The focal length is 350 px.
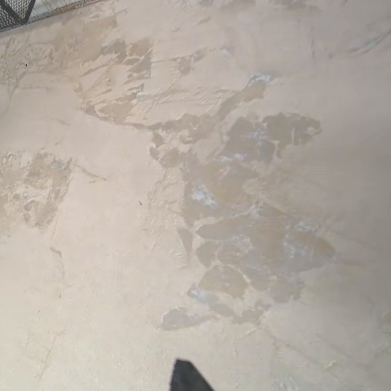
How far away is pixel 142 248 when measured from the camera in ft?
0.942

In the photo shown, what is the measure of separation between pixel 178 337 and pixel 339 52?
22.7 cm

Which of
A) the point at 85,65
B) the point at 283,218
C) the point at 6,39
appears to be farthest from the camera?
the point at 6,39

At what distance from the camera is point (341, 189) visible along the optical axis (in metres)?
0.263

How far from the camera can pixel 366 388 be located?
22.0 centimetres

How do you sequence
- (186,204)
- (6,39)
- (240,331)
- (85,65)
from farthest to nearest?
(6,39) > (85,65) > (186,204) > (240,331)

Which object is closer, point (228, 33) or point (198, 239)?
point (198, 239)

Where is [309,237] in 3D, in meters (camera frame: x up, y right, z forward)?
(-0.025, 0.066, 0.256)

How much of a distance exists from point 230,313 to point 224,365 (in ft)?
0.097

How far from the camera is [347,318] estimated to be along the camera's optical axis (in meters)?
0.235

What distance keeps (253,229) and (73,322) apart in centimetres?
15.8

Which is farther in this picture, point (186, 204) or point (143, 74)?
point (143, 74)

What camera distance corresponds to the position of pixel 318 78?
300 millimetres

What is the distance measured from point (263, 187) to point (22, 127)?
0.301m

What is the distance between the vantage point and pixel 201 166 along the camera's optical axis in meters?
0.300

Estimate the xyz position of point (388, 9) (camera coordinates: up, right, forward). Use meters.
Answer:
(0.124, 0.127, 0.304)

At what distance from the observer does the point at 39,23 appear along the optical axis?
1.614 ft

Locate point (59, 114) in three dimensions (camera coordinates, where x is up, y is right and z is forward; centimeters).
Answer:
(9.1, -15.9, 38.9)

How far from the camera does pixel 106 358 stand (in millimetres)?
260

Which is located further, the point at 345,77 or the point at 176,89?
the point at 176,89

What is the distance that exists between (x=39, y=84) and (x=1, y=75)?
109 millimetres

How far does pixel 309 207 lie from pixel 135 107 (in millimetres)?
179

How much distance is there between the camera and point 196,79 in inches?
13.33
